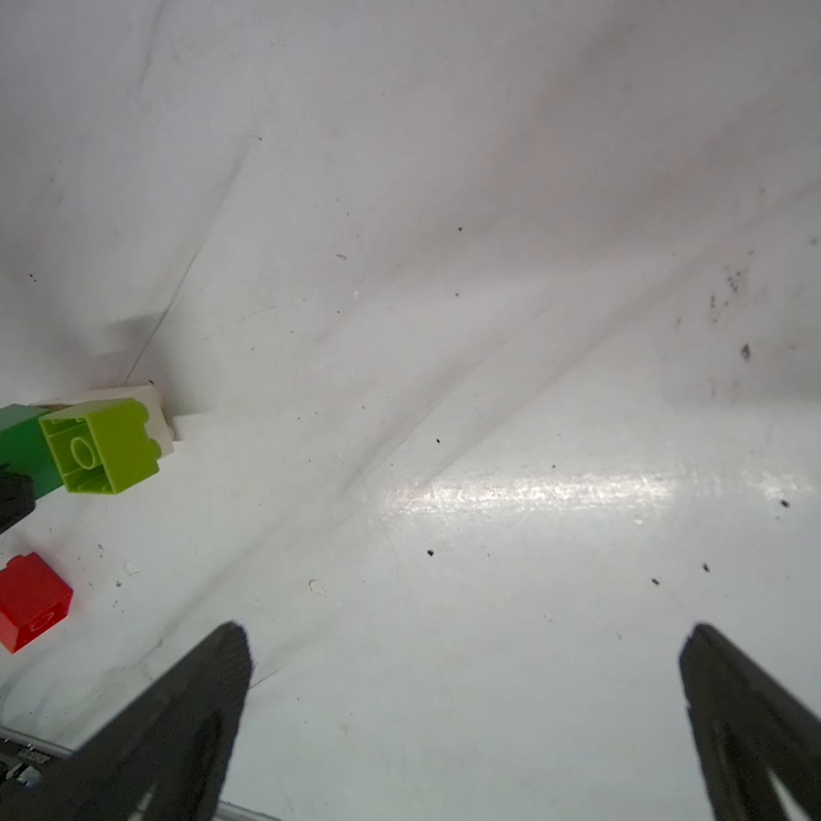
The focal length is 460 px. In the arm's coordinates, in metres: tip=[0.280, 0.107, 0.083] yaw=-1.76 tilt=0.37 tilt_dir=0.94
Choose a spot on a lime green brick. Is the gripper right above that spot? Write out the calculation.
Lime green brick: at (105, 451)
Going straight down, the gripper lands at: (537, 482)
Offset right in the picture ≈ -0.168 m
Offset up in the picture ≈ -0.001 m
Picture right, in the arm's axes = (cos(yaw), sin(yaw)) = (cos(-1.76), sin(-1.76)) = (-0.188, -0.982)
Picture up, in the arm's axes = (-sin(yaw), cos(yaw)) = (0.982, -0.188)
Move = offset right × picture right + offset up × picture up = -0.168 × (-0.188, -0.982) + (-0.001) × (0.982, -0.188) = (0.031, 0.165) m
Target = tip + move = (0.280, 0.107) + (0.031, 0.165) = (0.311, 0.272) m
Length of the move = √(0.031² + 0.165²) = 0.168 m
Lined up (within 0.02 m)? 0.168 ≥ 0.02, so no
